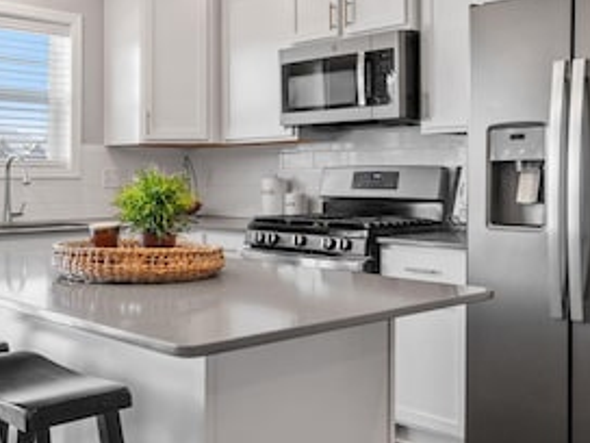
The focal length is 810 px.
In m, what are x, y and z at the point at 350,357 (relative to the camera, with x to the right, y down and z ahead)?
(0.12, 0.31, 1.91)

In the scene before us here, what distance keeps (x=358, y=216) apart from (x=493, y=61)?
1587 mm

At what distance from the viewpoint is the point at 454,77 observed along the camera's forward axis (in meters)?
3.61

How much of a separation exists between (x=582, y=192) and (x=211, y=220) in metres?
2.67

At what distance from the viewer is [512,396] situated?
9.26 feet

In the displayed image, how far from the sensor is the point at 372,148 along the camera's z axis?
4314mm

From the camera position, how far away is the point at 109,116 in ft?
16.0

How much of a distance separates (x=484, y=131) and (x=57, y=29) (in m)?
2.89

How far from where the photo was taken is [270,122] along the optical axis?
4.44 meters

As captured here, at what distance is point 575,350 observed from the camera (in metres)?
2.65

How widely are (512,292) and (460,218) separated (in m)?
1.17

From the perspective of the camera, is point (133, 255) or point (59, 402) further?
point (133, 255)

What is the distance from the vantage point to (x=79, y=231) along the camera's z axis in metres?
4.18

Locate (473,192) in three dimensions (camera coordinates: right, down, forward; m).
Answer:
(0.63, -0.11, 2.94)

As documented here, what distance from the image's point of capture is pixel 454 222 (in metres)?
3.93

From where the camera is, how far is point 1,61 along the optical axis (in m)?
4.47

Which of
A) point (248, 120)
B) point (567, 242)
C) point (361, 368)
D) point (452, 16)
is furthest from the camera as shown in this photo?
point (248, 120)

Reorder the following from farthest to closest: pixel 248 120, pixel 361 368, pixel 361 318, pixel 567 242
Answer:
pixel 248 120, pixel 567 242, pixel 361 368, pixel 361 318

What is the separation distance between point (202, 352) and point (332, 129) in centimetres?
312

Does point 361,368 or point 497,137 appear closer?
point 361,368

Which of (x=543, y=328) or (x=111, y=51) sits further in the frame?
(x=111, y=51)

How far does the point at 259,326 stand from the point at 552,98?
5.25ft

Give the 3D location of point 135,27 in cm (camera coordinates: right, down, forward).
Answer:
(-94, -114, 464)
